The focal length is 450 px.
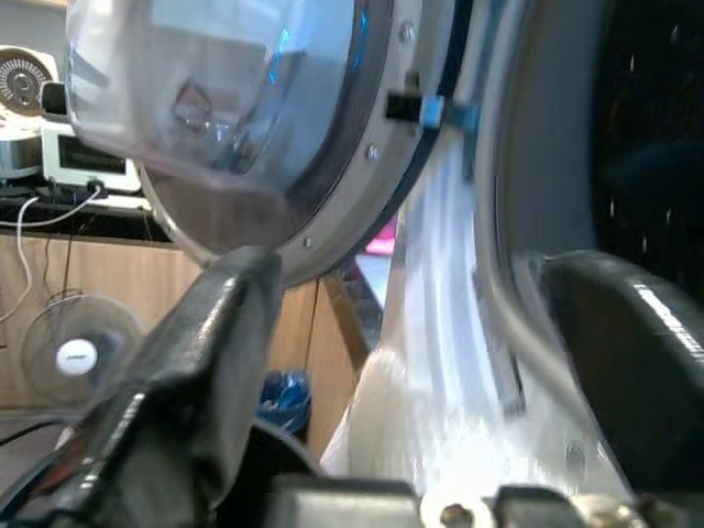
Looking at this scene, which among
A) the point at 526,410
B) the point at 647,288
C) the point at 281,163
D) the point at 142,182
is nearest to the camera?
the point at 647,288

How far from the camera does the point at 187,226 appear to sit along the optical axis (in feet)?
1.597

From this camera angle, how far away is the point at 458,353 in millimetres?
273

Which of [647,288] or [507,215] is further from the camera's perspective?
[507,215]

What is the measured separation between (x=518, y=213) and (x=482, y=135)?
5.2 centimetres

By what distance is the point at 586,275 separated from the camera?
0.084 meters

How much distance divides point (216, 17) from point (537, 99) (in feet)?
0.709

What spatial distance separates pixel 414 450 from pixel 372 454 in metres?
0.071

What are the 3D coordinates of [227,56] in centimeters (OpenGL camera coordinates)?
(-8.6, 14.0, -30.4)

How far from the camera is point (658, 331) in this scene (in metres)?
0.067

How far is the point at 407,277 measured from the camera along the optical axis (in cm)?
32.2

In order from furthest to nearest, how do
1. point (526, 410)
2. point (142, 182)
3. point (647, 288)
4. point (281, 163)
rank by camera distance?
point (142, 182), point (281, 163), point (526, 410), point (647, 288)

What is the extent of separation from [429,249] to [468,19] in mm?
145

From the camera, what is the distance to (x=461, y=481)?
9.00 inches

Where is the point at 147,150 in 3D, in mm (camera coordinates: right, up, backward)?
(-153, 82, -330)

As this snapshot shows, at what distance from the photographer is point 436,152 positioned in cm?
30.8

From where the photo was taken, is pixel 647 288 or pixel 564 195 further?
pixel 564 195

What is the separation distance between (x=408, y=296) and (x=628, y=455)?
0.794 feet

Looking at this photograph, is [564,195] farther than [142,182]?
No

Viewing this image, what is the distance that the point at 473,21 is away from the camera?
269mm

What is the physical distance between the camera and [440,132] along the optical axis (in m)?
0.299

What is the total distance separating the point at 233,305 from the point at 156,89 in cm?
29.6

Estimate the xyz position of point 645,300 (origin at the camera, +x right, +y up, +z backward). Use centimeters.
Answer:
(4.7, -0.7, -7.1)
